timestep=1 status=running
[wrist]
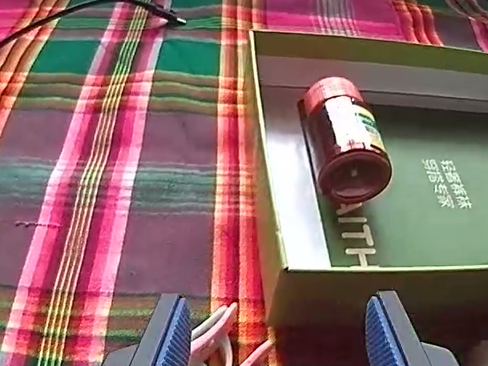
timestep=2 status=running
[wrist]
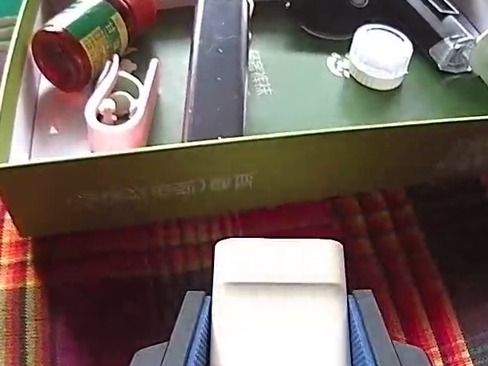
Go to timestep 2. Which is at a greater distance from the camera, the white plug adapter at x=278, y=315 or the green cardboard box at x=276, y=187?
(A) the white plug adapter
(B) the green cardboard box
(B)

